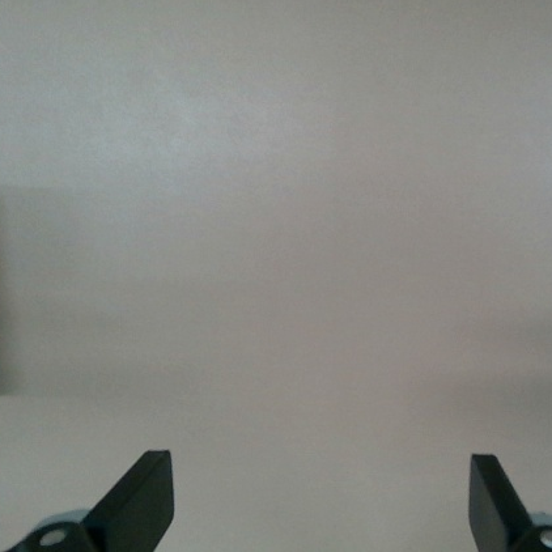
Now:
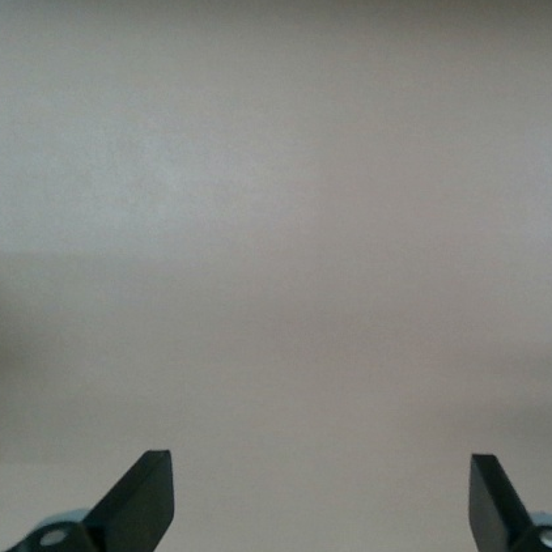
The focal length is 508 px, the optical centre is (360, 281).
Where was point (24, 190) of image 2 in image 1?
[34, 122]
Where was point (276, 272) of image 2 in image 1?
[292, 209]
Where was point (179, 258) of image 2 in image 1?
[194, 193]
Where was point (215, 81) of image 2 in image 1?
[228, 7]
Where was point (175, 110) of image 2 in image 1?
[188, 38]
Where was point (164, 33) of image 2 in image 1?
out of view
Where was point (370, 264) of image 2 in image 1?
[389, 201]
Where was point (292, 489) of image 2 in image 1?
[308, 426]
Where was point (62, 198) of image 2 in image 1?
[73, 131]
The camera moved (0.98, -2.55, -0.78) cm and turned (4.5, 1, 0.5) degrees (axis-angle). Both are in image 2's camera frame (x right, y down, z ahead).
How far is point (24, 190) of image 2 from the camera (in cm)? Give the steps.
In image 1: (34, 122)
Lens distortion: small
Without the rotation = (34, 122) rotated by (-4.5, -1, -0.5) degrees = (27, 166)
Parallax in y = 166 - 190 = -24 px
Pixels from centre = 166 - 281 = -115 px
Depth = (focal length * move down - pixels from centre * move ahead) / parallax = (508 * (-2.55) - (-115) * (-0.78)) / (-24) = (-1295.4 - 89.7) / (-24) = -1385.1 / (-24) = 57.7 cm
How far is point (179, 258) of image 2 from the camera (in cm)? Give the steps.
In image 1: (194, 193)
Lens distortion: small
Without the rotation = (194, 193) rotated by (-4.5, -1, -0.5) degrees = (185, 235)
Parallax in y = 235 - 258 = -23 px
Pixels from centre = 235 - 281 = -46 px
Depth = (focal length * move down - pixels from centre * move ahead) / parallax = (508 * (-2.55) - (-46) * (-0.78)) / (-23) = (-1295.4 - 35.88) / (-23) = -1331.28 / (-23) = 57.9 cm
